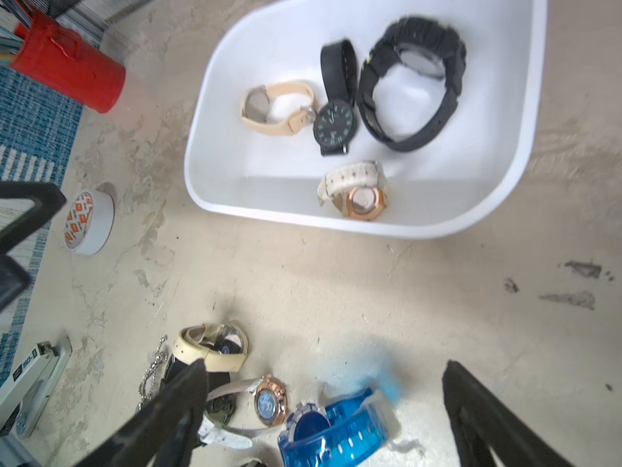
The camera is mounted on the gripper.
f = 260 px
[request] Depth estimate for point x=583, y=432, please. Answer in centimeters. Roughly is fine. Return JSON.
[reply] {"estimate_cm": 14}
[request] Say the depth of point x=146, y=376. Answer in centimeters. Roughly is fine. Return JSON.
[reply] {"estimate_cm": 31}
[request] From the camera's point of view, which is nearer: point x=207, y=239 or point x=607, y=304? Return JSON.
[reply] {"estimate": "point x=607, y=304"}
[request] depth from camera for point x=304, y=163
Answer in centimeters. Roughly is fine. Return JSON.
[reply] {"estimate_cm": 25}
